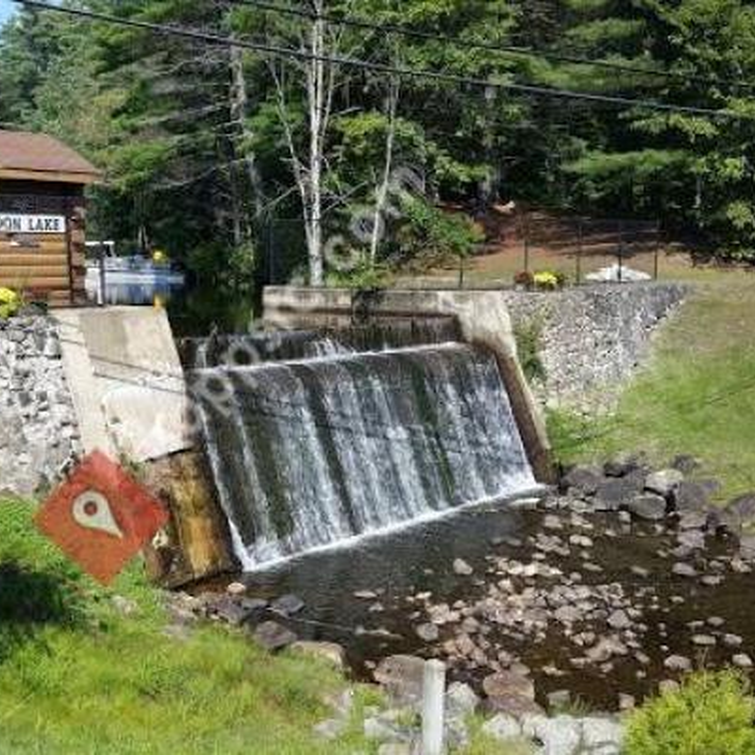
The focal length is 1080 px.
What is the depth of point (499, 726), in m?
10.375
